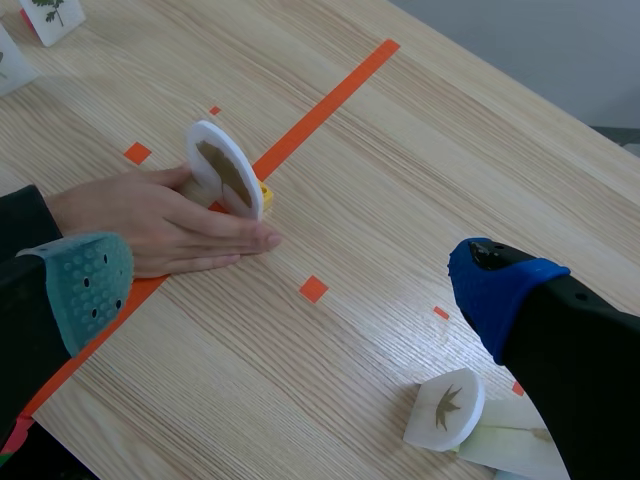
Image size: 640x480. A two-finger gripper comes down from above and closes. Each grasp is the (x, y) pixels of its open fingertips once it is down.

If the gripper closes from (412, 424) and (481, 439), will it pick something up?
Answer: Yes

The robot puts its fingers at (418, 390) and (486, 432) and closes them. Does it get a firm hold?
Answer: Yes

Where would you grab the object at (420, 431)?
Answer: [[428, 377], [475, 447]]

